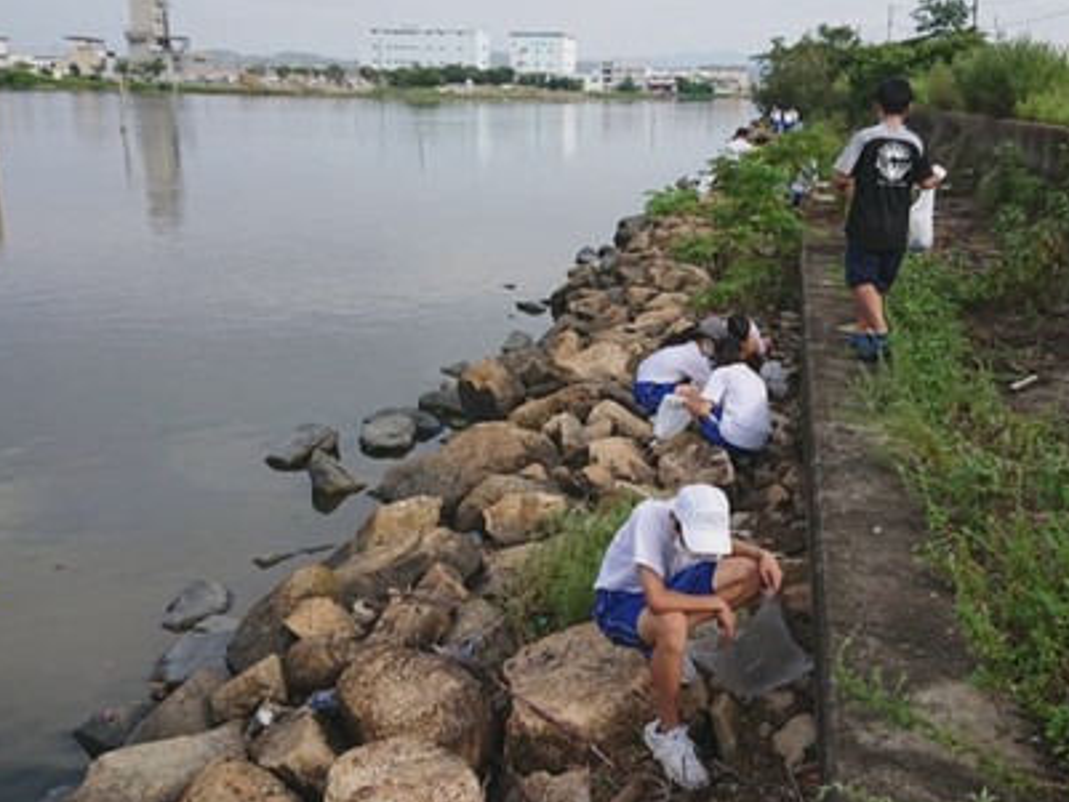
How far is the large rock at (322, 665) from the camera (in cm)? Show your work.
Opposite edges: (283, 657), (354, 657)
Physical size ≈ 32.7 cm
Size in the image = 354 - 283 = 71 px
Focal length ≈ 1100 px
Distance from the camera = focal length × physical size / size in the image = 1100 × 32.7 / 71 = 506.6 cm
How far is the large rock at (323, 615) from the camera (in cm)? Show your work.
Opposite edges: (283, 622), (358, 621)
Physical size ≈ 35.7 cm
Size in the image = √((358 - 283)² + (622 - 621)²) = 75 px
Distance from the camera = focal length × physical size / size in the image = 1100 × 35.7 / 75 = 523.6 cm
